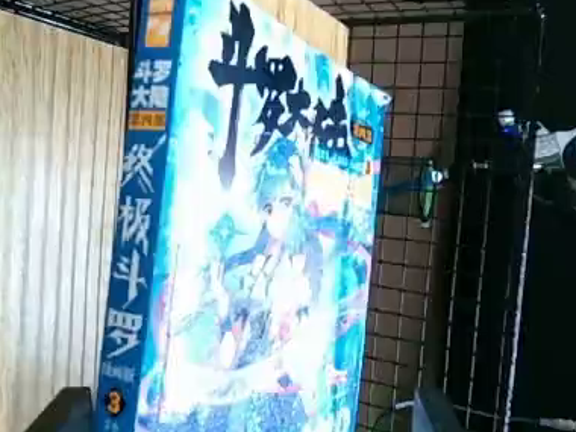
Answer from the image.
Estimate how much forward motion is left before the fingertips draw even with the book. Use m. Format: JSON

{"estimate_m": 0.028}

How far do you have to raise or lower the gripper, in its own frame, to point straight at the book, in m? Format: JSON Use signs: + is up.

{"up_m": 0.007}

What's the lateral misalignment of the book relative to the jaws, in m? Format: JSON Positive means right.

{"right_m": -0.009}

